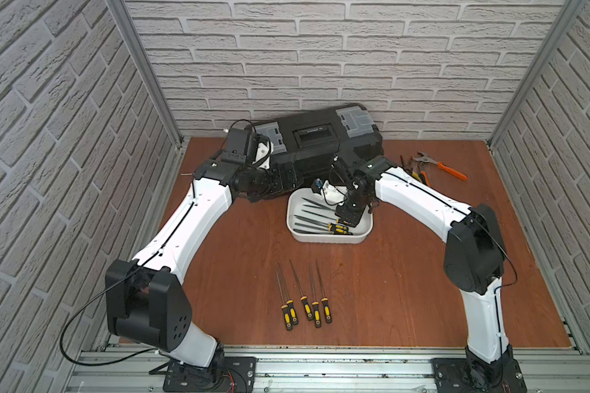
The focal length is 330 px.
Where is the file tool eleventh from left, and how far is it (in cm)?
(336, 230), 97.0 cm
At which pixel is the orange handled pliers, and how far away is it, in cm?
(422, 159), 116.6 cm
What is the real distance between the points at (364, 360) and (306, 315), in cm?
16.9
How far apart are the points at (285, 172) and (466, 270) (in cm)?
41.4
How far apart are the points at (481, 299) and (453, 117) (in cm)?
78.6
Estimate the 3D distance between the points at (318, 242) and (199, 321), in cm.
36.8
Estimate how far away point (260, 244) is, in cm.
96.7
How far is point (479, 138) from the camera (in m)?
1.263
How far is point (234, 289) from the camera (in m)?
0.885
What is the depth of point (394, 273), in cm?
91.6
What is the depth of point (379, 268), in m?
0.926
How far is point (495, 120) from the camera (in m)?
1.204
